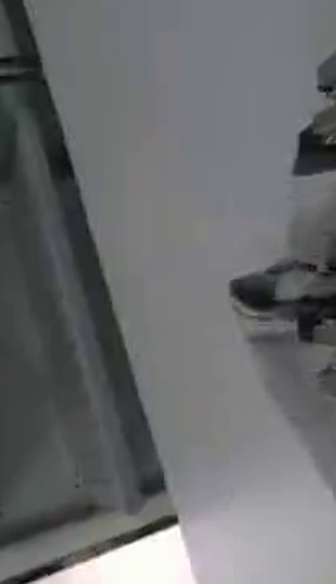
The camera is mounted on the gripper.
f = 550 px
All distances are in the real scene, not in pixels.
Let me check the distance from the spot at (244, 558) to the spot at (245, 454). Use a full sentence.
distance from the spot at (244, 558) to the spot at (245, 454) is roughly 0.10 metres
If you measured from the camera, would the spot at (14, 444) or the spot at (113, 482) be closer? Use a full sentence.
Out of the spot at (14, 444) and the spot at (113, 482), closest to the camera is the spot at (113, 482).
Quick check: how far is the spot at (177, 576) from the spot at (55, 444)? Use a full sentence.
Measured point to point, the spot at (177, 576) and the spot at (55, 444) are 0.60 metres apart.
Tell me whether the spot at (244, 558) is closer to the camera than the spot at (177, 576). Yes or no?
yes
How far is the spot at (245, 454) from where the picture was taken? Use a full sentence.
The estimated depth of the spot at (245, 454) from the camera is 0.41 metres.
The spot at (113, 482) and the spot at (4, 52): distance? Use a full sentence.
Measured point to point, the spot at (113, 482) and the spot at (4, 52) are 1.01 metres apart.
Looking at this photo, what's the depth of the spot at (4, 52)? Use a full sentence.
The spot at (4, 52) lies at roughly 1.28 metres from the camera.
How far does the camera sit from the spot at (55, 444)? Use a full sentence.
In camera coordinates, the spot at (55, 444) has a depth of 1.41 metres.
